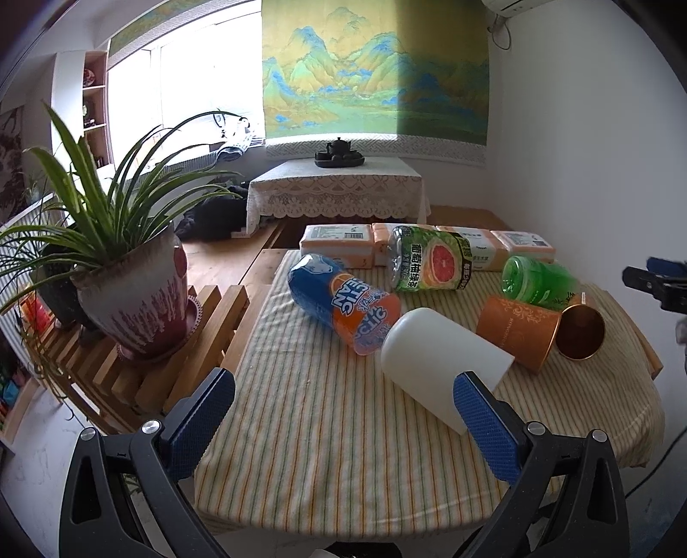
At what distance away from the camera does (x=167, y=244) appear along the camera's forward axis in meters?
0.248

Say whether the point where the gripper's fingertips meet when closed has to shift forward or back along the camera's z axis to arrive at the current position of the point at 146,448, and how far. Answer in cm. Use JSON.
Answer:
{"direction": "back", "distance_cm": 8.1}

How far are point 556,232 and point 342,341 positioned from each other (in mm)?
1314

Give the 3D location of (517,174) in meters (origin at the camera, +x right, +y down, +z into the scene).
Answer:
(1.056, -0.724, 1.253)

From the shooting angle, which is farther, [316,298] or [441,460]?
[316,298]

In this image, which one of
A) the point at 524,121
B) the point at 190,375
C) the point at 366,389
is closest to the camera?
the point at 366,389

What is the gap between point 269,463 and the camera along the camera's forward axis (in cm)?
17.4

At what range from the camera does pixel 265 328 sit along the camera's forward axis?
0.305 m

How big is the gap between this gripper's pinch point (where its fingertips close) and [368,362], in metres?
0.140

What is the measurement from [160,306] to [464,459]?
340 mm

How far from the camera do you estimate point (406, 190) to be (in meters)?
0.996

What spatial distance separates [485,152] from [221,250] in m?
1.775

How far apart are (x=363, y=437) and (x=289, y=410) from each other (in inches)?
2.76

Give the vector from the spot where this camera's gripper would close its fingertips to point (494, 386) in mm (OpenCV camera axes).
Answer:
(101, 29, 20)

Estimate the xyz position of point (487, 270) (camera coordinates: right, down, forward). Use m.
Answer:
(0.240, -0.038, 0.402)

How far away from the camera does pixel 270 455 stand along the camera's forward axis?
0.588 ft

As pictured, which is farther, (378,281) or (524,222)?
(524,222)

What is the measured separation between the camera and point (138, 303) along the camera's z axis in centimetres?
21.8

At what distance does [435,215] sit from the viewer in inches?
60.99

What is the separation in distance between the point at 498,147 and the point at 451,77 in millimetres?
580

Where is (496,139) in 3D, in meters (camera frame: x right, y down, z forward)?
(1.042, -1.057, 1.379)

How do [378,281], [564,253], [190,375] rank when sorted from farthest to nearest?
[564,253] → [378,281] → [190,375]

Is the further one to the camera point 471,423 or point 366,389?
point 366,389

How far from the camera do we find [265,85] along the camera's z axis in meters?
1.269

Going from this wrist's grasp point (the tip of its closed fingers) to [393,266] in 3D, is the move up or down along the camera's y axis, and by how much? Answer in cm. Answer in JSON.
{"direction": "up", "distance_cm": 6.9}

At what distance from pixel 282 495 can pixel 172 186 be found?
11.94 inches

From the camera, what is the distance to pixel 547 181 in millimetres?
991
